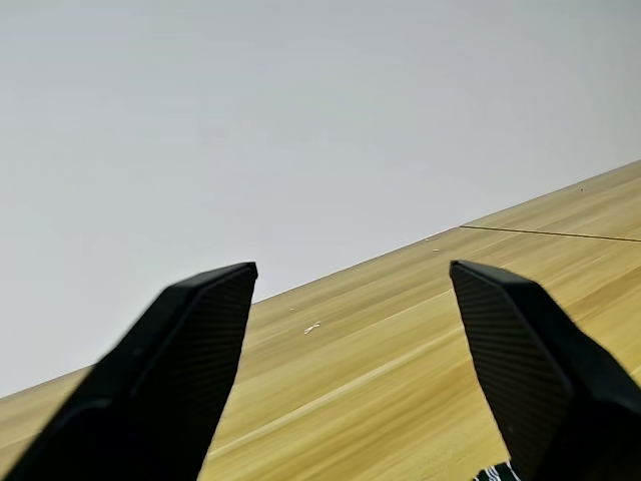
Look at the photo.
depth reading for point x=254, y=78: 649 mm
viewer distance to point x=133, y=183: 629 mm
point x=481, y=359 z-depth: 84 mm
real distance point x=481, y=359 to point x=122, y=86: 756 mm
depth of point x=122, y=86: 587 mm
